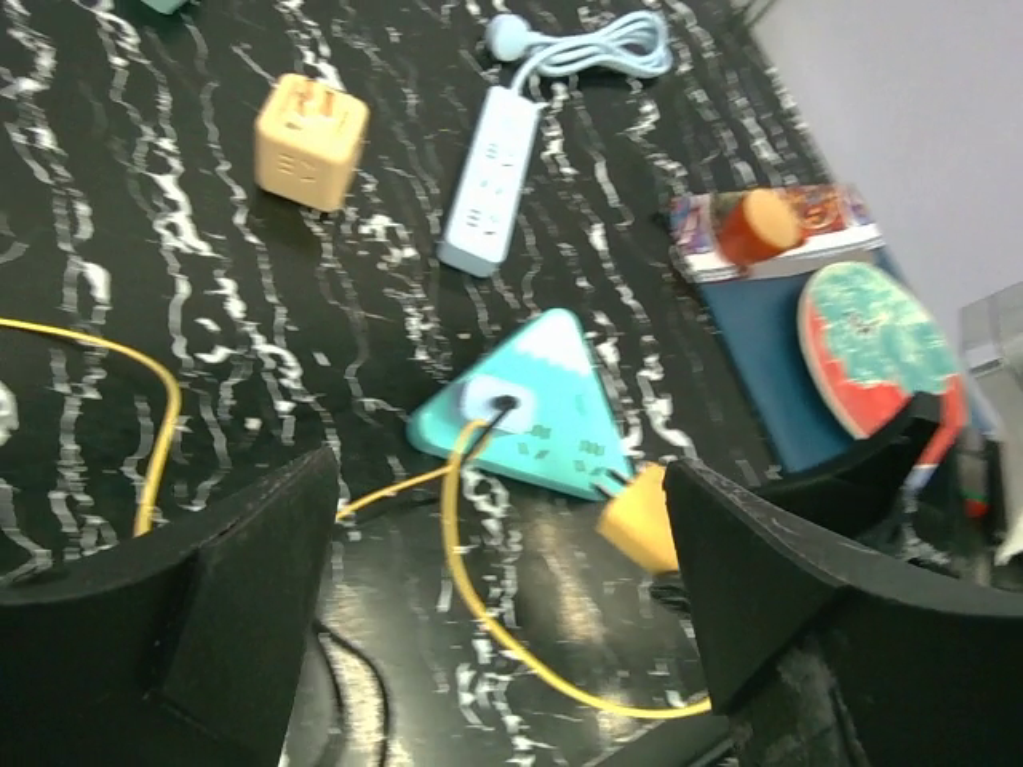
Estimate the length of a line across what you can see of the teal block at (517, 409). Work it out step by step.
True span ≈ 12.0 cm
Endpoints: (478, 360), (588, 499)
Span in the image = sqrt((588 - 478)^2 + (499 - 360)^2) = 177 px
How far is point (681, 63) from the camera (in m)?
0.696
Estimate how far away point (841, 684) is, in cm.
7.5
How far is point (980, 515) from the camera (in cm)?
19.8
